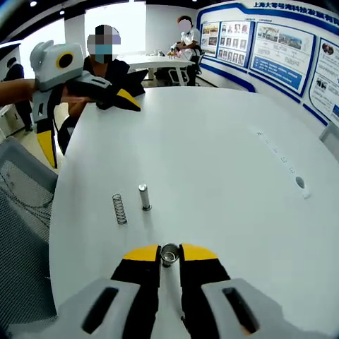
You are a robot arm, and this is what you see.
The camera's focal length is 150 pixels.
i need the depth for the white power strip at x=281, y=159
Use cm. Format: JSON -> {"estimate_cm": 35.0}
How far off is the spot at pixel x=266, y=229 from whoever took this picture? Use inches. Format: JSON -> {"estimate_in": 8.4}
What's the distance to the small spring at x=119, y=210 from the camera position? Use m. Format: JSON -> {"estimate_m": 0.230}
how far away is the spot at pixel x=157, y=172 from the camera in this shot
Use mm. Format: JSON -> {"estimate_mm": 295}
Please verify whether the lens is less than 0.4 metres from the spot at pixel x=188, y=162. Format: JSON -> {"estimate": true}
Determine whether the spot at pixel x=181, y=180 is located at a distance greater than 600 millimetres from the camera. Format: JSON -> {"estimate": false}
